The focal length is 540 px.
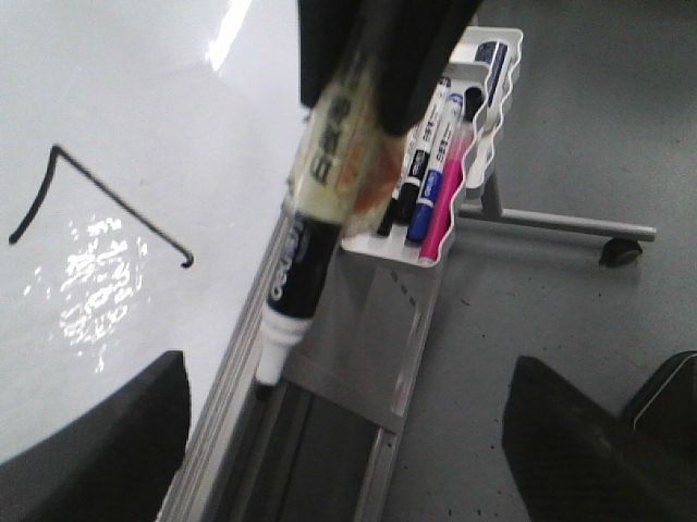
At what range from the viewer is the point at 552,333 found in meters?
1.01

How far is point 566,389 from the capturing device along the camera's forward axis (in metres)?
0.10

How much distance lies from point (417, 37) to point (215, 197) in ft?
0.59

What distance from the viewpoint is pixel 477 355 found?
3.414ft

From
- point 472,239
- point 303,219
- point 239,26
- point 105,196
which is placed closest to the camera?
point 303,219

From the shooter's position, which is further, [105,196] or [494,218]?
[494,218]

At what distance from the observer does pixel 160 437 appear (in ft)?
0.31

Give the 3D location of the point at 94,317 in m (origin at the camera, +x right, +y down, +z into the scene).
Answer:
(-0.112, 0.034, 0.237)

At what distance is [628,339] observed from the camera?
3.181 ft

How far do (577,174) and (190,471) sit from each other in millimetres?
1071

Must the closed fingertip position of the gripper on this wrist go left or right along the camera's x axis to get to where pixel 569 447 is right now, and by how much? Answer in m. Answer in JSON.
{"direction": "right", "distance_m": 0.035}

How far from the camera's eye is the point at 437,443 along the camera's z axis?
0.99 metres

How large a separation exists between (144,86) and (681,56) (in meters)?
1.27

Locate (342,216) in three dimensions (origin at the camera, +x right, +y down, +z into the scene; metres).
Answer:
(-0.002, -0.006, 0.138)

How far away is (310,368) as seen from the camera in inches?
16.01

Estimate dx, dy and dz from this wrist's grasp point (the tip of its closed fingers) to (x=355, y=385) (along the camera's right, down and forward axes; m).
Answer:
(0.007, 0.106, 0.394)

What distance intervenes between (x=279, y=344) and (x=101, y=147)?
6.07 inches

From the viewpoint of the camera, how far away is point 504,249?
1115 millimetres

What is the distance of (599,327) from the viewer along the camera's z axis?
994 millimetres

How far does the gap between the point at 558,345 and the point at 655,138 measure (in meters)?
0.48

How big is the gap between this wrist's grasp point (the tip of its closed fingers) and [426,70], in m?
0.07

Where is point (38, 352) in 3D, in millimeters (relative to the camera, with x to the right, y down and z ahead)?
(-129, 47, 225)

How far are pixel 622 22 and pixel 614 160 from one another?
14.62 inches

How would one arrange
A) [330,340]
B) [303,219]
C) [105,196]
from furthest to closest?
1. [330,340]
2. [105,196]
3. [303,219]

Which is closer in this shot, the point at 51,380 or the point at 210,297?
the point at 51,380

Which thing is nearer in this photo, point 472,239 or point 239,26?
point 239,26

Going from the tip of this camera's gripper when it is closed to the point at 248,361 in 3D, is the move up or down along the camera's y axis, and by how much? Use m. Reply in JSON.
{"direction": "down", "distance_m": 0.027}
